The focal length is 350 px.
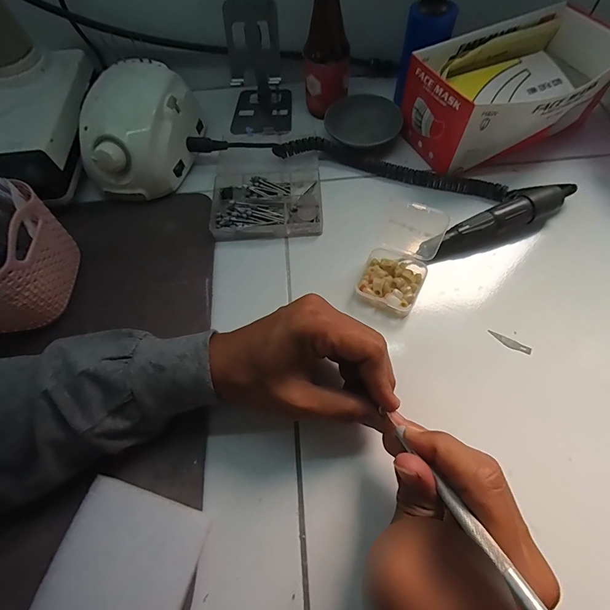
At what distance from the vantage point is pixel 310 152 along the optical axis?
411mm

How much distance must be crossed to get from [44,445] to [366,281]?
0.276 metres

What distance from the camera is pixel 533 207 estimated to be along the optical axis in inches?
13.26

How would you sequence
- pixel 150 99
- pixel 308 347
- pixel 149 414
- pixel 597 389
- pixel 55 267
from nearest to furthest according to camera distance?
pixel 308 347, pixel 149 414, pixel 55 267, pixel 150 99, pixel 597 389

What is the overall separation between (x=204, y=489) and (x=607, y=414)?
0.574 metres

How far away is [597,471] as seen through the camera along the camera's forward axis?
51.8 centimetres

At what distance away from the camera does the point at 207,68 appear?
483 mm

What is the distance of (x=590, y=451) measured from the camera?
1.722 ft

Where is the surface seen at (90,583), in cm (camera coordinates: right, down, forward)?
(-14.0, 18.2, 22.8)

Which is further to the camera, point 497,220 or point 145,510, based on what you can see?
point 497,220

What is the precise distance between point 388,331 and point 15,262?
309 millimetres

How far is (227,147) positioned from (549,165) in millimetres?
370

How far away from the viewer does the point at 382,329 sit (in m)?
0.322

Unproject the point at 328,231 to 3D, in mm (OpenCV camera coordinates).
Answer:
(28, -89, 422)

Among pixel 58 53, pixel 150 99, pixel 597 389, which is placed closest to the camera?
pixel 150 99

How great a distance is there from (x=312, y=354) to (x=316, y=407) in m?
0.039

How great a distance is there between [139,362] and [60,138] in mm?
292

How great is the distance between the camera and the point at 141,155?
365 millimetres

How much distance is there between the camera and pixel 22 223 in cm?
27.7

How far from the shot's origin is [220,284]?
345 millimetres

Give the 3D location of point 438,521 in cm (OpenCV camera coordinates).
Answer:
(7.0, 11.3, 18.3)

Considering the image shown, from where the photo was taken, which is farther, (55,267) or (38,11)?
(38,11)

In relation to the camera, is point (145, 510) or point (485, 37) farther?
point (485, 37)
